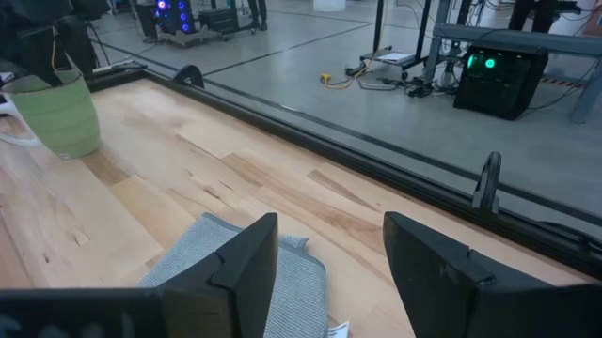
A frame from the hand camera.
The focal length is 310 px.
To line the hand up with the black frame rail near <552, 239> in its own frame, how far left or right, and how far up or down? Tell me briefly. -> It's 8.5 inches right and 3.9 inches down.
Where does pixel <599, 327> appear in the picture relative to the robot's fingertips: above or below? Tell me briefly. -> In the picture, pixel <599, 327> is below the robot's fingertips.
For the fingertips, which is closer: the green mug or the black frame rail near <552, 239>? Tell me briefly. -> I'd say the black frame rail.
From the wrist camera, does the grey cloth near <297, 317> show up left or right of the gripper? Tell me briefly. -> Left, no doubt.
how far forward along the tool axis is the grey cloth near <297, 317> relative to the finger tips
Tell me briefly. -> 3.0 inches in the pointing direction.
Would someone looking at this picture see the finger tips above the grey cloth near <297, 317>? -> Yes.
